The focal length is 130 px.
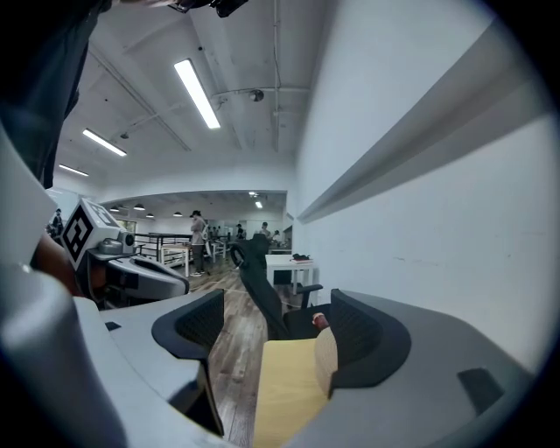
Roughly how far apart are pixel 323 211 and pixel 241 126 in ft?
6.822

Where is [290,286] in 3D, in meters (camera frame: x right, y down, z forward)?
(0.209, 1.190, 2.410)

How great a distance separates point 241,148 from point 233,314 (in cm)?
306.0

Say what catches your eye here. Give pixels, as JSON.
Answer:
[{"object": "black chair", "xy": [257, 281]}, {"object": "round box", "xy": [327, 358]}, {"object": "wooden table", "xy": [279, 393]}]

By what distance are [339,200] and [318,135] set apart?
69.1 centimetres

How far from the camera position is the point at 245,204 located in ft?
13.660

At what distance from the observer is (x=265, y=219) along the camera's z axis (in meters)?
4.159

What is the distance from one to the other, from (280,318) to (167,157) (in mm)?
4106

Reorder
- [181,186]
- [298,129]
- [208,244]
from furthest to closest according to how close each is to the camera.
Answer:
[208,244] > [181,186] > [298,129]

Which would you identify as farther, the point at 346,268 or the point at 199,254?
the point at 199,254

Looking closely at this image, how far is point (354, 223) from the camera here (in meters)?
0.896

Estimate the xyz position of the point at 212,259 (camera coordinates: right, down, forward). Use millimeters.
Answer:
(-2251, 1164, 4077)

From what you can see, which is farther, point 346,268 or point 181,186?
point 181,186

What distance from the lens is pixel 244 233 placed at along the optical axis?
13.543 feet

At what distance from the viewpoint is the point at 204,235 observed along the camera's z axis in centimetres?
298.1

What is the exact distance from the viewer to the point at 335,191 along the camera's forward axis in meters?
1.046

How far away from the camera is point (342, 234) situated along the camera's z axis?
1.080 meters

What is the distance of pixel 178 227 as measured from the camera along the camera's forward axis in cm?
396.5
